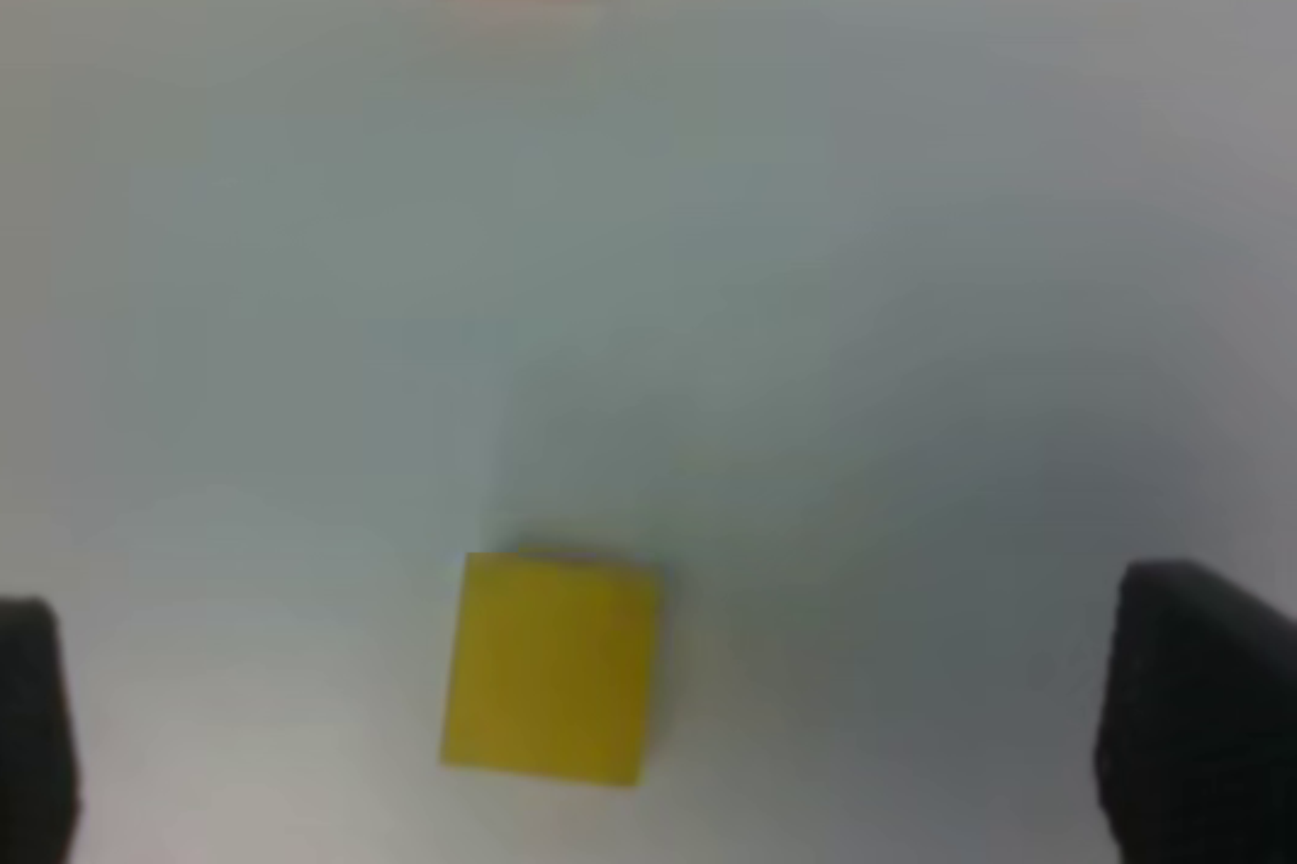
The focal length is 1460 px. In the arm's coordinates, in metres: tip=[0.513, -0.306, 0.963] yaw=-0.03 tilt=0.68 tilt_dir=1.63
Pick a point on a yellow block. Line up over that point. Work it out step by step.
Yellow block: pixel (553, 646)
Spot straight below the gripper: (602, 693)
Offset right in the image ≈ -0.009 m
Offset up in the image ≈ 0.009 m
Image right, in the arm's axes = (cos(yaw), sin(yaw)) = (cos(-0.03), sin(-0.03)) = (1.000, -0.030)
Image up, in the arm's axes = (-sin(yaw), cos(yaw)) = (0.030, 1.000)
Move = offset right * image right + offset up * image up = -0.009 * (1.000, -0.030) + 0.009 * (0.030, 1.000) = (-0.009, 0.009) m
Goal = tip + move = (0.513, -0.306) + (-0.009, 0.009) = (0.504, -0.297) m
Distance to move = sqrt((-0.009)^2 + 0.009^2) = 0.013 m
Lined up already (within 0.02 m)? 0.013 < 0.02, so yes
